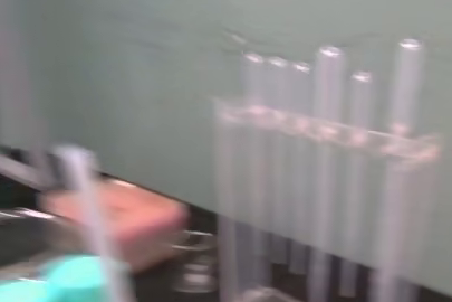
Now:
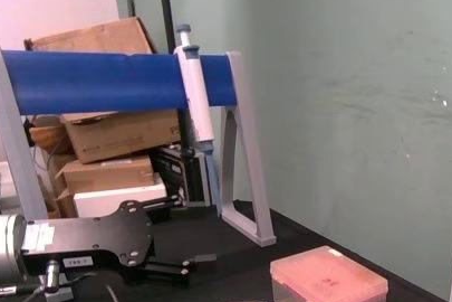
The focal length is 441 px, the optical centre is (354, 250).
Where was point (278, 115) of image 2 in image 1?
[56, 54]
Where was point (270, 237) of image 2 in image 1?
[51, 180]
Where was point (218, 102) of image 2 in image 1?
out of view
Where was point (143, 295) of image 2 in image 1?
out of view
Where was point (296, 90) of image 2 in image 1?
[74, 23]
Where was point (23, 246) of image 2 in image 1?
out of view
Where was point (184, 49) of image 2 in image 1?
out of view
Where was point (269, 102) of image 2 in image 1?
[42, 37]
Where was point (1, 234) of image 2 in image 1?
out of view
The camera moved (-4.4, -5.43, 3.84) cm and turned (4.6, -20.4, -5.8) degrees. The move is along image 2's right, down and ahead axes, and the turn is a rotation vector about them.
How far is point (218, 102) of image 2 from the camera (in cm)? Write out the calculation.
Match in image 1: out of view, so can't triangulate
Estimated depth: about 62.1 cm
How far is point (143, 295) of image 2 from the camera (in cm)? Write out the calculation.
Match in image 1: out of view, so can't triangulate
Estimated depth: about 54.4 cm
